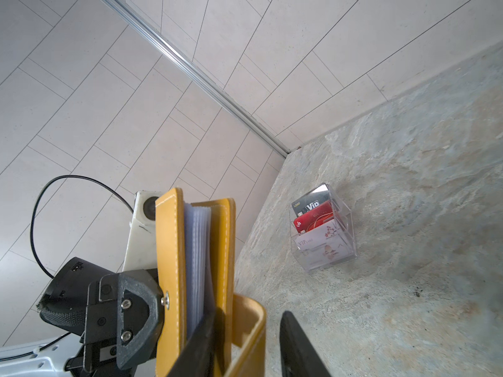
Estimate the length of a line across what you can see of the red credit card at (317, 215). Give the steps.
True size: about 8.2 cm
Opposite edges: (295, 228), (331, 208)
Apparent size = sqrt((331 - 295)^2 + (228 - 208)^2) = 41 px
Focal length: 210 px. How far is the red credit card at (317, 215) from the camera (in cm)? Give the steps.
Distance = focal length * true size / apparent size = 210 * 8.2 / 41 = 42.0 cm
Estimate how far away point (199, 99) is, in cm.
77.3
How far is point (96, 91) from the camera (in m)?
0.659
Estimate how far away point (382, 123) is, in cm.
46.0
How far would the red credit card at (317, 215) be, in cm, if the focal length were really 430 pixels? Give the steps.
Distance = focal length * true size / apparent size = 430 * 8.2 / 41 = 86.0 cm
